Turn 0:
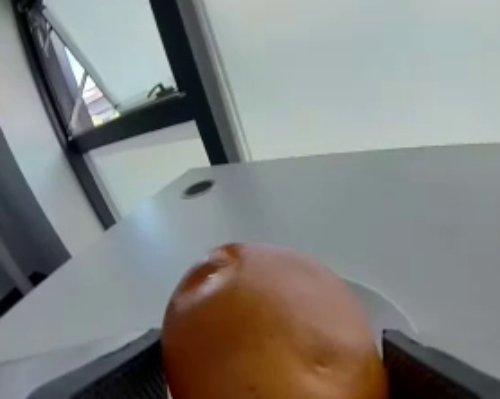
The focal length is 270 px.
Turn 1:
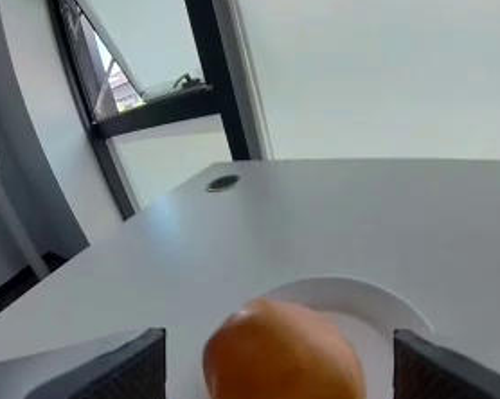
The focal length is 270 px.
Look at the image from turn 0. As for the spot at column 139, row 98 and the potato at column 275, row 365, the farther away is the spot at column 139, row 98.
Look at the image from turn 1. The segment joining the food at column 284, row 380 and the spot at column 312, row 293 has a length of 11.7 cm.
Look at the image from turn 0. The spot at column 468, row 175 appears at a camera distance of 29.1 cm.
